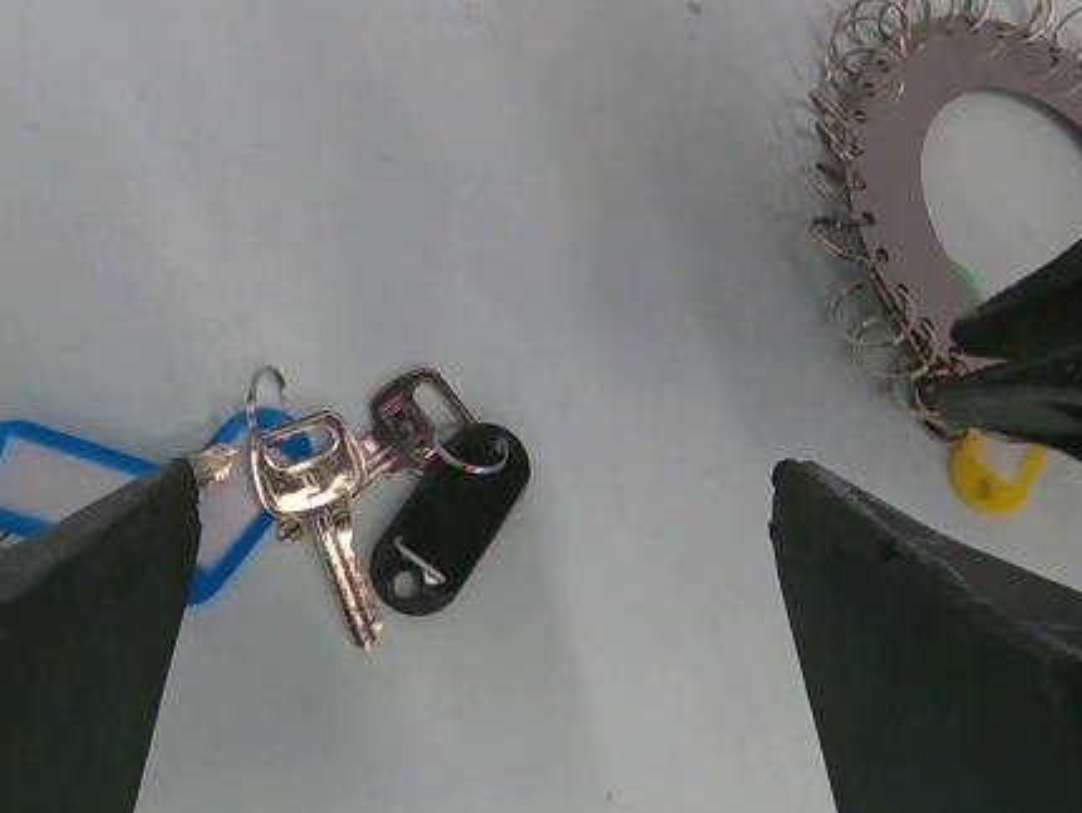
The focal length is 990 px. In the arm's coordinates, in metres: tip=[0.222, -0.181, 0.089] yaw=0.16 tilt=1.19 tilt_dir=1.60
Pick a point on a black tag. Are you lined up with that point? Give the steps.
Black tag: at (436, 539)
Spot straight below the gripper: (378, 542)
Offset right in the picture ≈ 0.013 m
Offset up in the picture ≈ 0.001 m
Picture right, in the arm's axes = (cos(yaw), sin(yaw)) = (cos(0.16), sin(0.16)) = (0.987, 0.159)
Picture up, in the arm's axes = (-sin(yaw), cos(yaw)) = (-0.159, 0.987)
Move = offset right × picture right + offset up × picture up = 0.013 × (0.987, 0.159) + 0.001 × (-0.159, 0.987) = (0.013, 0.003) m
New position = tip + move = (0.222, -0.181) + (0.013, 0.003) = (0.235, -0.178) m
Distance to move = √(0.013² + 0.003²) = 0.013 m
Lined up (within 0.02 m)? 0.013 < 0.02, so yes
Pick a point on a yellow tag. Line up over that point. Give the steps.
Yellow tag: at (995, 469)
Spot straight below the gripper: (378, 542)
Offset right in the picture ≈ 0.178 m
Offset up in the picture ≈ 0.026 m
Picture right, in the arm's axes = (cos(yaw), sin(yaw)) = (cos(0.16), sin(0.16)) = (0.987, 0.159)
Picture up, in the arm's axes = (-sin(yaw), cos(yaw)) = (-0.159, 0.987)
Move = offset right × picture right + offset up × picture up = 0.178 × (0.987, 0.159) + 0.026 × (-0.159, 0.987) = (0.172, 0.054) m
New position = tip + move = (0.222, -0.181) + (0.172, 0.054) = (0.394, -0.127) m
Distance to move = √(0.172² + 0.054²) = 0.180 m
Lined up already (within 0.02 m)? 0.180 ≥ 0.02, so no
